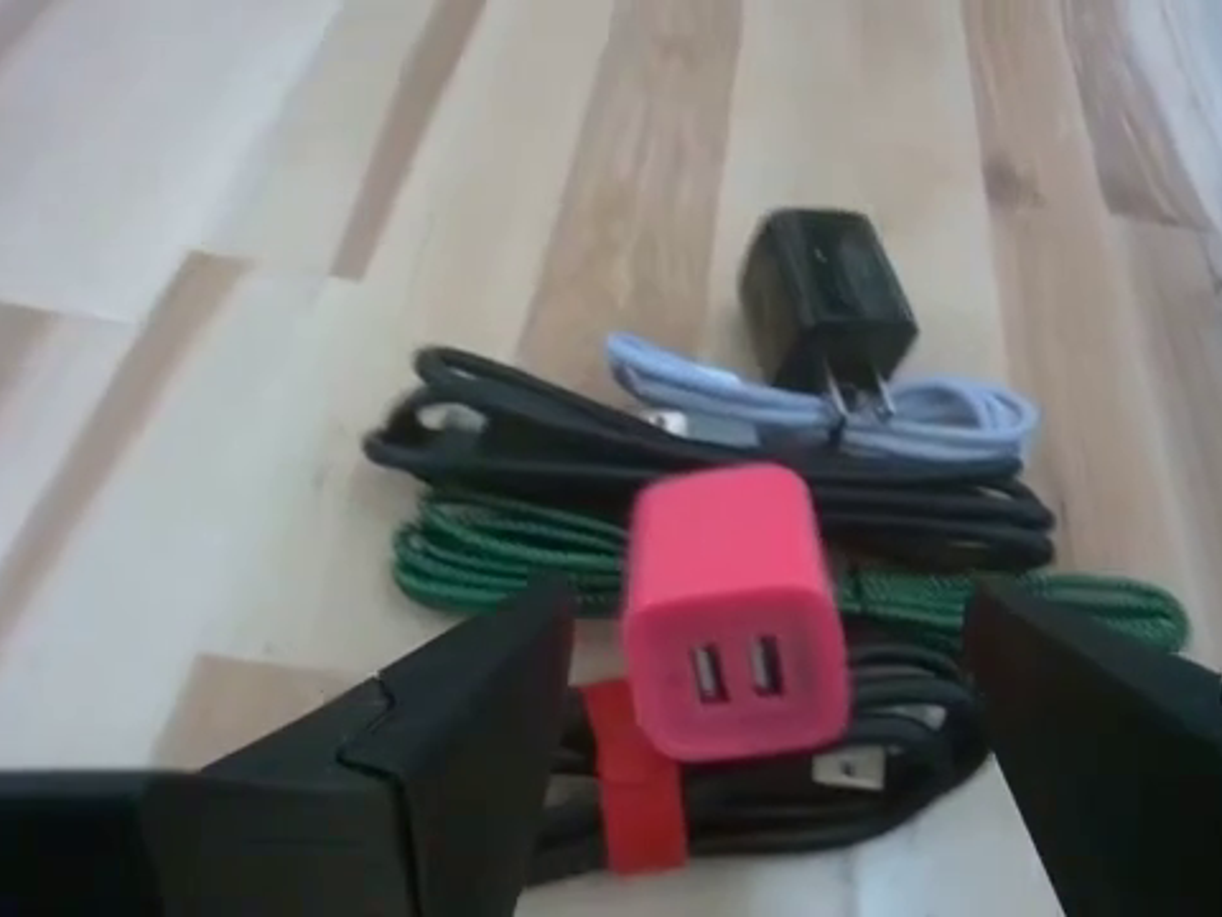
Query: If you counted objects on each side of the photo's vertical midline, which side's count, left or right, would leave out the black plug?
Result: left
Query: A robot ignoring depth compares the image sizes of the red charger and the black plug. Would it overestimate or underestimate the true size of the black plug relative to the red charger?
Result: underestimate
Query: To drag the black plug toward the middle of the image, which side of it do you hold, right or left?
Result: left
Query: Which would a lidar pulse from the camera bounce back from later: the red charger or the black plug?
Result: the black plug
